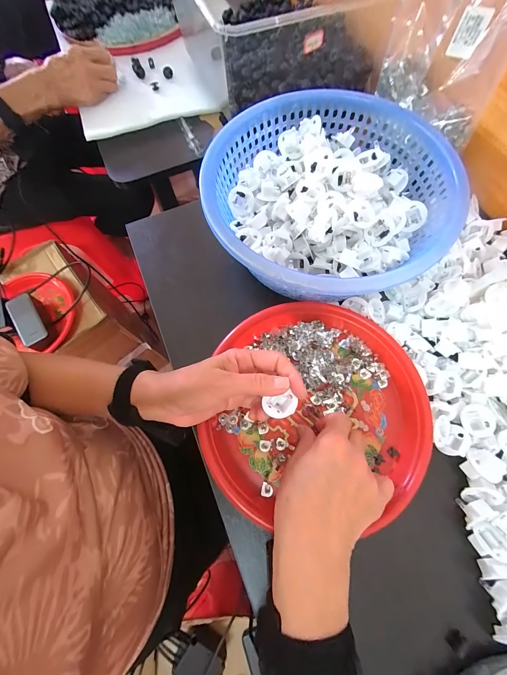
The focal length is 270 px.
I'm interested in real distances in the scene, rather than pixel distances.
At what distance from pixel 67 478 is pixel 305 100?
1.652ft

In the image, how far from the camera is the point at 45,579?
19.7 cm

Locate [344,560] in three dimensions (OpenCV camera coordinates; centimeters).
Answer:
(6.3, 15.4, 18.6)

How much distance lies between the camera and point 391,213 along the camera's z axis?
0.313 m

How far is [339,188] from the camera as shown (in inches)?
12.65

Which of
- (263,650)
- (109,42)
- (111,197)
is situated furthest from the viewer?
(111,197)

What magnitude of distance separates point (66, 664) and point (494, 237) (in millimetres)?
610

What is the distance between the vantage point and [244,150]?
1.160 feet

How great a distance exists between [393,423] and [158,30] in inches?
32.45

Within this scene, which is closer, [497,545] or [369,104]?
[497,545]

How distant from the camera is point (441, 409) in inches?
11.47

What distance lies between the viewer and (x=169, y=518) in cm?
33.5

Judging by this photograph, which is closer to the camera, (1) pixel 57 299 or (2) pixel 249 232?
(2) pixel 249 232

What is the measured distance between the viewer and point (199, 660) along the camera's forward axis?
497 mm

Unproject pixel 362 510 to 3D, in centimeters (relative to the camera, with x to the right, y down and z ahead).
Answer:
(8.2, 13.0, 20.2)

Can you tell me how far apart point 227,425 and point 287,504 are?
12.2 cm

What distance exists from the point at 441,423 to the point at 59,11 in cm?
97.7

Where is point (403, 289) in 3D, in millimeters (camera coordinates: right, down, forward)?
(196, -62, 350)

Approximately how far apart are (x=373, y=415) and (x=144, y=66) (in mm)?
739

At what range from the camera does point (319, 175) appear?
31.0 cm

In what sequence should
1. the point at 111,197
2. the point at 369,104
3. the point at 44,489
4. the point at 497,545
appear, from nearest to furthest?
1. the point at 44,489
2. the point at 497,545
3. the point at 369,104
4. the point at 111,197

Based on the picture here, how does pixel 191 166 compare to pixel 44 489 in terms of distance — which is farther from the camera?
pixel 191 166

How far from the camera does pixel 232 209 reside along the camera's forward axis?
35.7 centimetres
